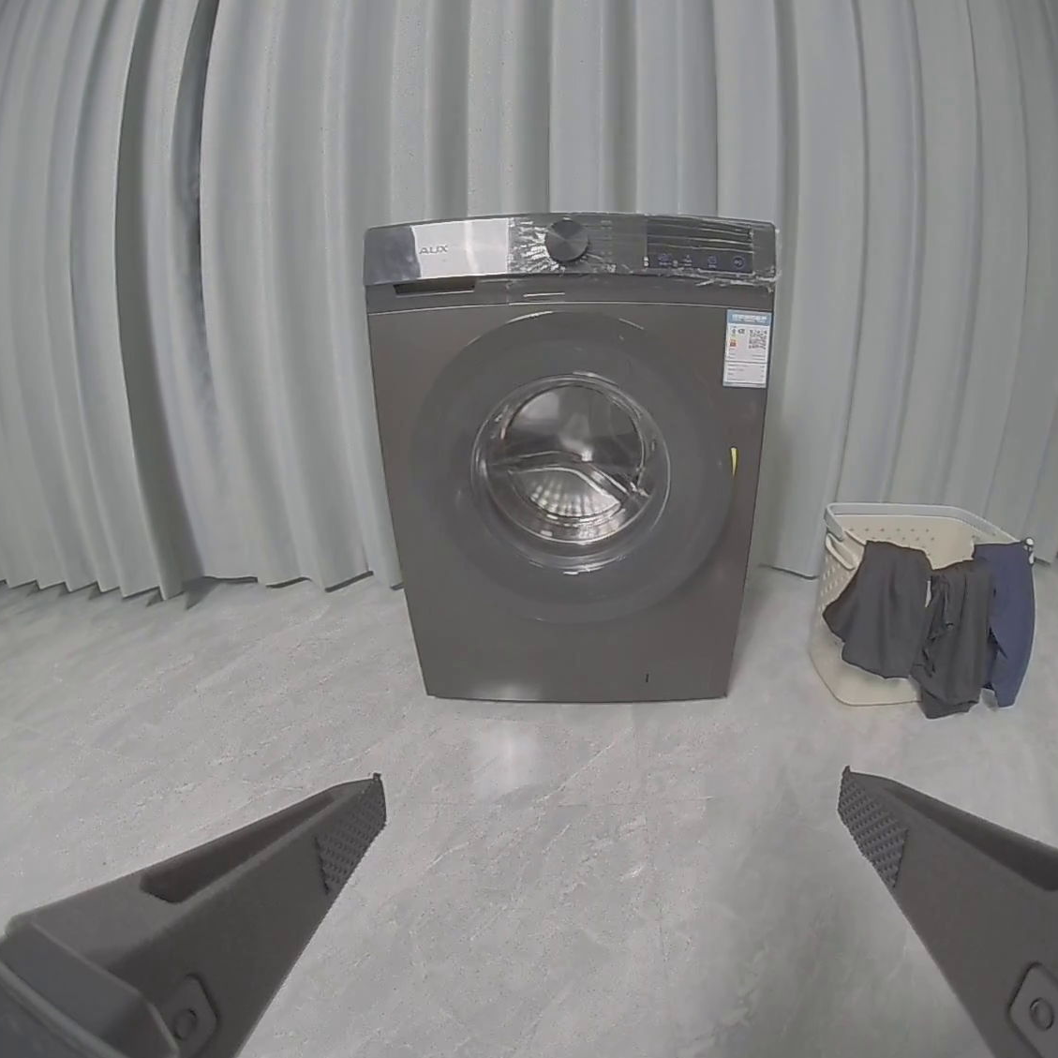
- How wide is the dark grey washing machine from the gripper's point of view? Reply in plain English.
- The physical width of the dark grey washing machine comes out to 57.4 centimeters.
- How far does the cream laundry basket lie from the point of view of this shot? Reply in plain English.
- In camera coordinates, the cream laundry basket has a depth of 96.9 centimeters.
- What depth does the camera see the dark grey washing machine at? Reply in plain English.
- Seen from the camera, the dark grey washing machine lies at a depth of 64.5 centimeters.
- Along the viewing direction, how far away is the dark garment at 1011,567? Reply in plain English.
- The distance between the camera and the dark garment at 1011,567 comes out to 71.4 centimeters.
